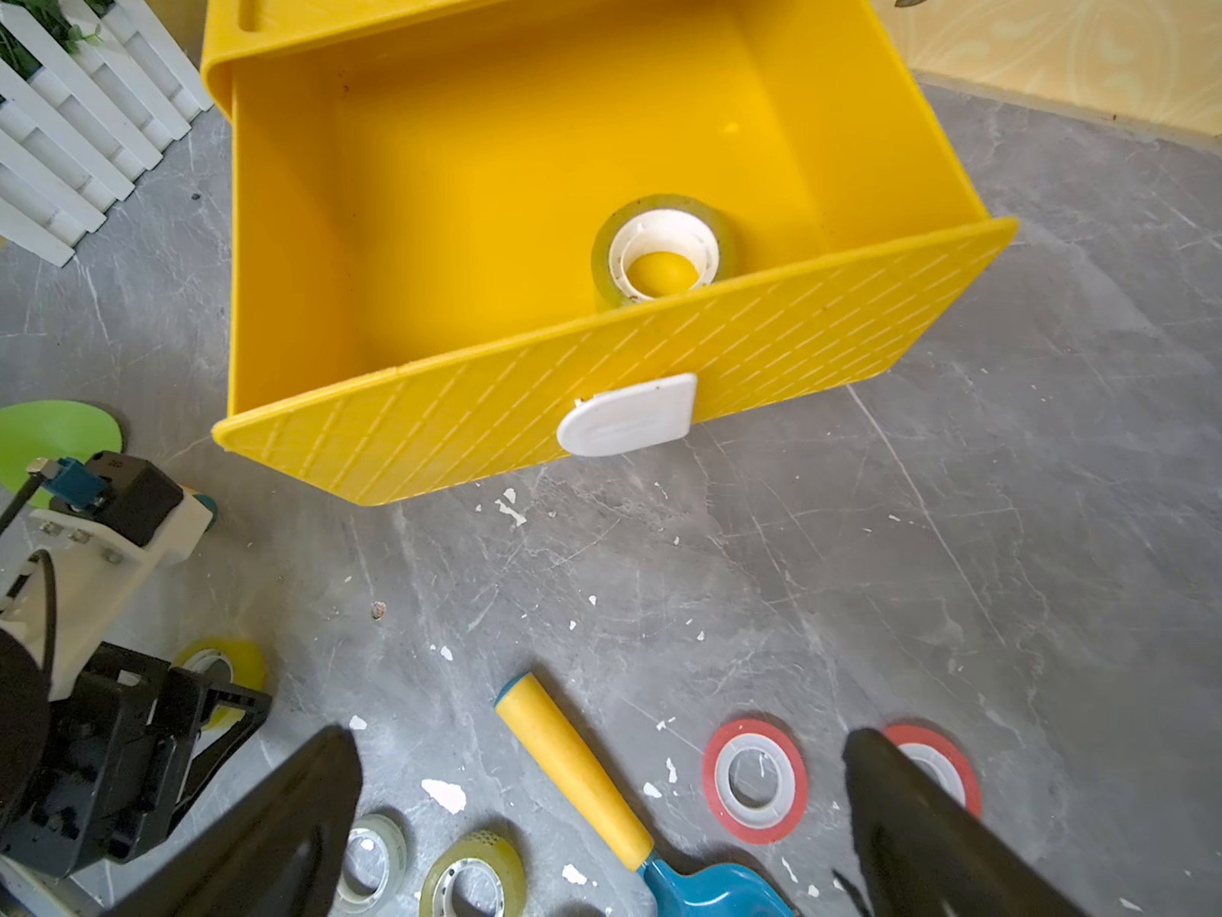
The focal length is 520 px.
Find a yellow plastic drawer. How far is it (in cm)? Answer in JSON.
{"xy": [362, 406], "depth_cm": 11.5}
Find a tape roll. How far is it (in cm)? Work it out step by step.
Pixel: (764, 823)
Endpoints: (703, 781), (807, 781)
Size in pixels = 807 - 703 = 104 px
Real size ≈ 5.1 cm
Distance = focal length · real size / size in pixels = 520 · 5.1 / 104 = 25.5 cm
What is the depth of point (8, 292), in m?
0.421
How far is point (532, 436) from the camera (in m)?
0.148
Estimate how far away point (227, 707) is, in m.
0.267
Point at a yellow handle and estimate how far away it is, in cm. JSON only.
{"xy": [530, 711], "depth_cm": 26.4}
